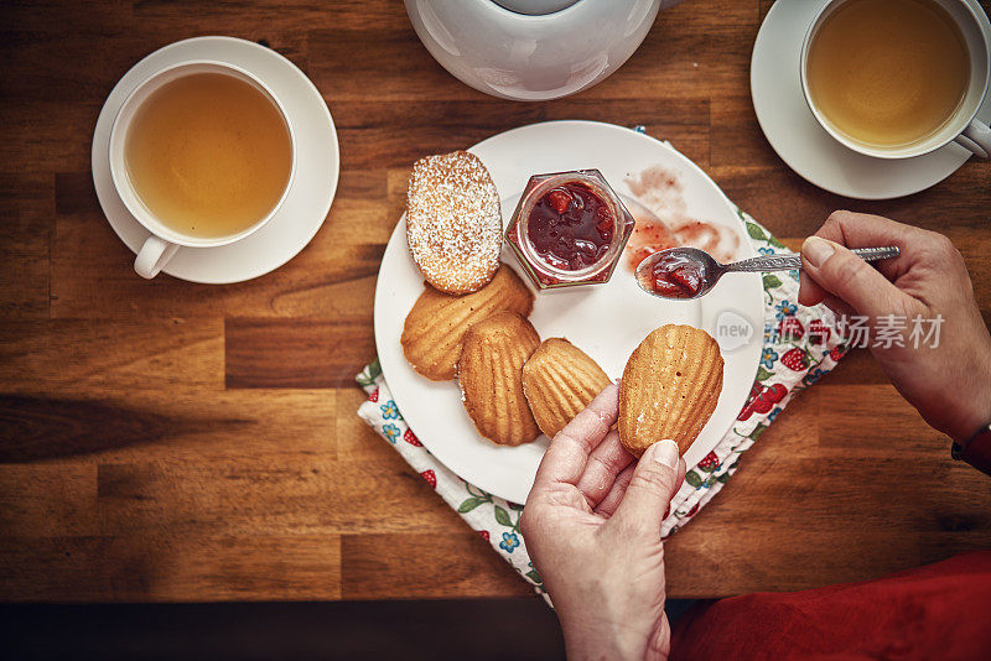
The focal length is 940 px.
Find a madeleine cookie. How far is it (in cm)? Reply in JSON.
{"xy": [454, 222], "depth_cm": 49.8}
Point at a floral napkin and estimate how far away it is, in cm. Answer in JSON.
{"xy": [769, 396], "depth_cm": 52.3}
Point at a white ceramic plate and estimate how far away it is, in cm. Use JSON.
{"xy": [569, 311], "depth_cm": 52.2}
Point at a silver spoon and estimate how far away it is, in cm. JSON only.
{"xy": [715, 269], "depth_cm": 50.4}
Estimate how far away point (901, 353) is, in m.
0.47
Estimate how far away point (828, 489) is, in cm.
54.0
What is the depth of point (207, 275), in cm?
51.5
